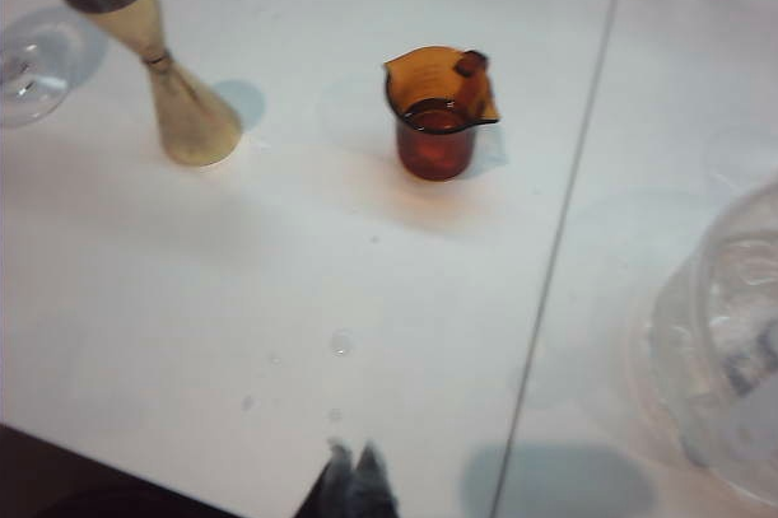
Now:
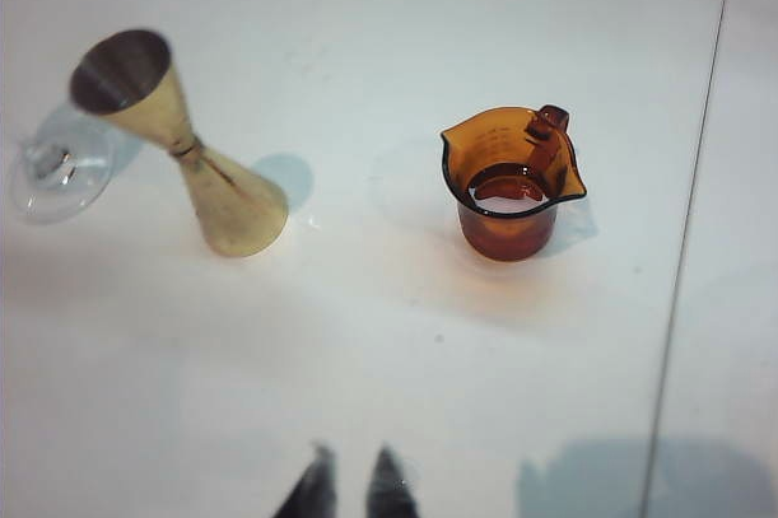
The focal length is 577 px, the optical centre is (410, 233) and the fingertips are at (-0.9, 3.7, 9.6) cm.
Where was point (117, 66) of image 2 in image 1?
out of view
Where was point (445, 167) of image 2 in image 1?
[387, 91]
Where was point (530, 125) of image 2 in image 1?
[457, 64]
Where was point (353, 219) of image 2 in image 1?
[301, 140]
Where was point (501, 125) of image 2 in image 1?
[433, 63]
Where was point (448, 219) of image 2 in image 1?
[385, 144]
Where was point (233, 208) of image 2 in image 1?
[195, 118]
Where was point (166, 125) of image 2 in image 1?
[143, 32]
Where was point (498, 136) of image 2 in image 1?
[431, 73]
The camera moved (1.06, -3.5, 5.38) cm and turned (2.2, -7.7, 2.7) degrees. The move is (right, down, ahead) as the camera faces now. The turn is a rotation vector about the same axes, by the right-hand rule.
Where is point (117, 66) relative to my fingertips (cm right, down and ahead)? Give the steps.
Match in image 1: out of view, so can't triangulate
Depth ≈ 24.2 cm
Right of the camera = (x - centre x) * depth / focal length = (117 - 410) * 24.2 / 577 = -12.3 cm
Down from the camera = (y - centre y) * depth / focal length = (66 - 233) * 24.2 / 577 = -7.0 cm
Offset = (right, down, depth) - fingertips = (-12.3, -7.0, 24.2) - (-0.9, 3.7, 9.6) = (-11.4, -10.7, 14.6) cm
Between the fingers? no
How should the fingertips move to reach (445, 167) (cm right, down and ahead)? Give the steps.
Match in image 1: (387, 91)
Lens distortion: small
Without the rotation = (387, 91) rotated by (-2.2, 7.7, -2.7) degrees = (458, 113)
Parallax in y = 113 - 167 = -54 px
Pixels from centre = 113 - 233 = -120 px
Depth = (focal length * move down - pixels from centre * move ahead) / parallax = (577 * (-3.5) - (-120) * 5.38) / (-54) = (-2019.5 - (-645.6)) / (-54) = -1373.9 / (-54) = 25.4 cm
Right of the camera = (x - centre x) * depth / focal length = (445 - 410) * 25.4 / 577 = 1.5 cm
Down from the camera = (y - centre y) * depth / focal length = (167 - 233) * 25.4 / 577 = -2.9 cm
Offset = (right, down, depth) - fingertips = (1.5, -2.9, 25.4) - (-0.9, 3.7, 9.6) = (2.4, -6.6, 15.8) cm
Between the fingers? no
